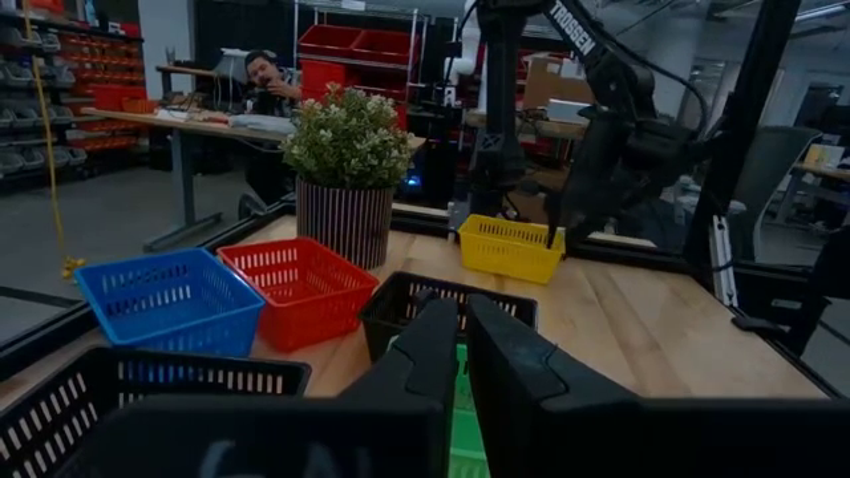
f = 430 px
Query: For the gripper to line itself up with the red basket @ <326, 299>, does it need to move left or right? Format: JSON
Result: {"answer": "left"}
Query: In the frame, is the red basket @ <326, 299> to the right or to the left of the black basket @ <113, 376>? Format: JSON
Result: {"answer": "right"}
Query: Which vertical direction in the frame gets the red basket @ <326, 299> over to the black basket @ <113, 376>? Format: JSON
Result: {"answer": "down"}
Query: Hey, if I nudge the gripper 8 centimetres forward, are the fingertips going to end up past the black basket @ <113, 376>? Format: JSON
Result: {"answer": false}
